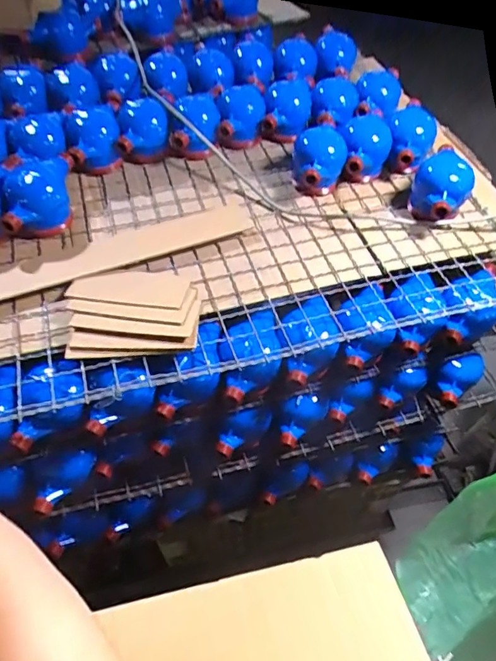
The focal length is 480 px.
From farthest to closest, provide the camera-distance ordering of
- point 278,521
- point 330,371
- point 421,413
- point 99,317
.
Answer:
1. point 278,521
2. point 421,413
3. point 330,371
4. point 99,317

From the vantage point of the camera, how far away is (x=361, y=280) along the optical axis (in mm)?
691

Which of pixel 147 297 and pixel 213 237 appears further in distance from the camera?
pixel 213 237

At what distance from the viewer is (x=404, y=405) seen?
777mm

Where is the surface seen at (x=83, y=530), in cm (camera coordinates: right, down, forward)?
(-26.5, 32.3, 78.1)

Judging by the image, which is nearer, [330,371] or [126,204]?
[330,371]

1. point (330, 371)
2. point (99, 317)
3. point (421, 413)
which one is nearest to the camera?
point (99, 317)

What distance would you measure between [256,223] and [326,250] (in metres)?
0.12

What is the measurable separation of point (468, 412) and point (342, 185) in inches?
29.89

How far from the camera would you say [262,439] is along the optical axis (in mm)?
722

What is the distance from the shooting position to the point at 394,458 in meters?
0.86

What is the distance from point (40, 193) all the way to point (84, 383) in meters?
0.31

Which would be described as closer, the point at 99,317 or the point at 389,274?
the point at 99,317

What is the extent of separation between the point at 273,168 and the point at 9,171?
0.42m

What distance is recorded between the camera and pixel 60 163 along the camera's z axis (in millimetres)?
754

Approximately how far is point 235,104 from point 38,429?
2.055 feet

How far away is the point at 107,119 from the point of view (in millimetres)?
854

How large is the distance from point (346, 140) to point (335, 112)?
0.310 feet

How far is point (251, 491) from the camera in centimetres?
80.2

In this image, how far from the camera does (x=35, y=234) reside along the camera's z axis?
72.5 cm

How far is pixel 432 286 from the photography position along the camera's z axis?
2.244ft

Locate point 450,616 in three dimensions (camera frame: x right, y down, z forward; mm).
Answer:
(199, 282, 478)

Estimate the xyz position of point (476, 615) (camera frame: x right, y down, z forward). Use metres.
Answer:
(0.222, 0.277, 0.471)
